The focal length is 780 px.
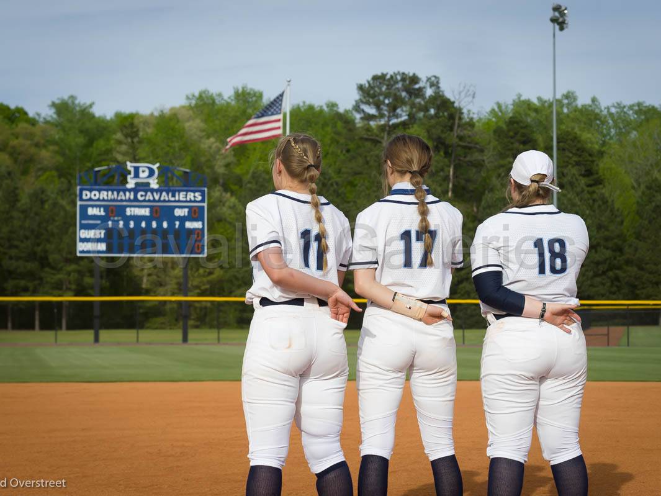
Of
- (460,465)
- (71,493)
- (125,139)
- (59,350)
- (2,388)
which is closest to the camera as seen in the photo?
(71,493)

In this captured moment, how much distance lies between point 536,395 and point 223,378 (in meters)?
9.93

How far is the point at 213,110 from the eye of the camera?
197 feet

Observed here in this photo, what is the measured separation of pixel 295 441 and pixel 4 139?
52915 mm

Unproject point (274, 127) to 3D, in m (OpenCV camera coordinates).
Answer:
(-1.61, -3.43, 22.18)

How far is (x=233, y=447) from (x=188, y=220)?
15723mm

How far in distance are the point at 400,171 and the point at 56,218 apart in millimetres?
41852

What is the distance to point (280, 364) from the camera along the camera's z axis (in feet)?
11.0

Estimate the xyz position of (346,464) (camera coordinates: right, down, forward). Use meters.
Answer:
(0.07, 0.99, 3.56)

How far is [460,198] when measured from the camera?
46541mm

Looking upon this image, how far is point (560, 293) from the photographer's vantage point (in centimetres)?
370

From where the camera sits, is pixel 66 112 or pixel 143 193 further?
pixel 66 112

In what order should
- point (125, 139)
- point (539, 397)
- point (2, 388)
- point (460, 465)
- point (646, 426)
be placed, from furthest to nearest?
point (125, 139) → point (2, 388) → point (646, 426) → point (460, 465) → point (539, 397)

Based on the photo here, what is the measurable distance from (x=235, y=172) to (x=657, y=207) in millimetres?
25685

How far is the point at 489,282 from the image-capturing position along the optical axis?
3.66 m

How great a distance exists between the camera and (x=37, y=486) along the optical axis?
529 cm

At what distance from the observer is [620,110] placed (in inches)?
2260

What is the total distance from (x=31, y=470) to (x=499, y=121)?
52829mm

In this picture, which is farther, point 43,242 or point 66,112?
point 66,112

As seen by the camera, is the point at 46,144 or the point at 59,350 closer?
the point at 59,350

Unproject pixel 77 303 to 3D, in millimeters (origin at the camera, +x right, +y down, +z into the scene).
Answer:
(-11420, 2491, 35157)

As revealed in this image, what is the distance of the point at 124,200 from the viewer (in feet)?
72.1

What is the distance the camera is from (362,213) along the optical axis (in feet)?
12.5
